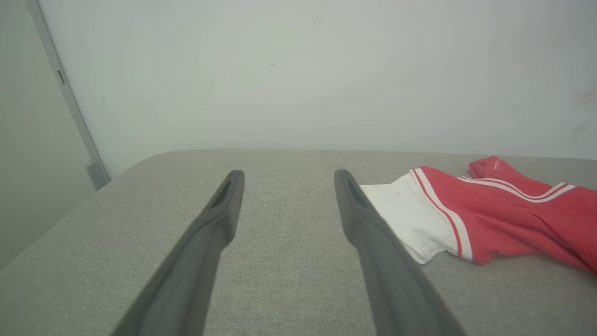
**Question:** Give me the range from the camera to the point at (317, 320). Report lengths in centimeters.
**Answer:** 19.6 cm, roughly.

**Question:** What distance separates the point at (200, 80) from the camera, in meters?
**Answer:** Roughly 0.614 m.

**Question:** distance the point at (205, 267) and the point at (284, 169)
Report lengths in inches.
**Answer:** They're about 13.7 in apart.

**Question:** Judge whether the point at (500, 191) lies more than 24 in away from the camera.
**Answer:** no

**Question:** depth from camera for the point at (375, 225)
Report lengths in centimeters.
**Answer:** I'd estimate 7.4 cm.

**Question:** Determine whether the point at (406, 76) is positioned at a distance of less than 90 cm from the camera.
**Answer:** yes

